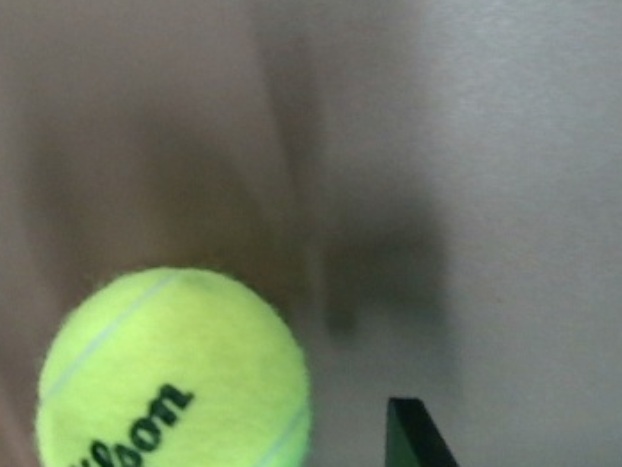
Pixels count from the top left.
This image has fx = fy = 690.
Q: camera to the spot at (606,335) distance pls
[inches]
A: Around 7.9 in
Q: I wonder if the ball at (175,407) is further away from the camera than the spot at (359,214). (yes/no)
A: No
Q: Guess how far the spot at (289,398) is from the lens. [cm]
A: Around 15.2 cm
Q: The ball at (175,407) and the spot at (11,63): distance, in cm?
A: Around 10.3 cm
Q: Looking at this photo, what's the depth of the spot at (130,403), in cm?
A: Around 14.1 cm
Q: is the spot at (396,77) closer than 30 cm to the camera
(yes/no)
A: Yes
